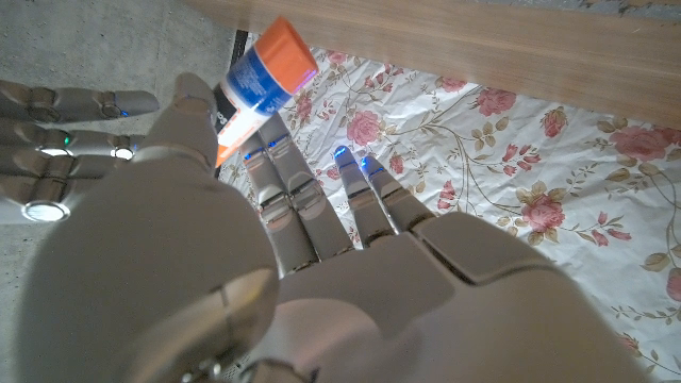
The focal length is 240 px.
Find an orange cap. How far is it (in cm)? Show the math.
Location: (282, 49)
Edges: (268, 69), (303, 42)
Span in pixels = sqrt((303 - 268)**2 + (69 - 42)**2) = 44 px
Real span ~ 1.8 cm
Depth = focal length * real span / span in pixels = 240 * 1.8 / 44 = 9.8 cm
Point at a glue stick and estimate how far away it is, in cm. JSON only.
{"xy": [275, 68], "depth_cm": 10.2}
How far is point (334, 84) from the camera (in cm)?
61.3
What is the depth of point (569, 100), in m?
0.382
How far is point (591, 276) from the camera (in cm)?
37.8
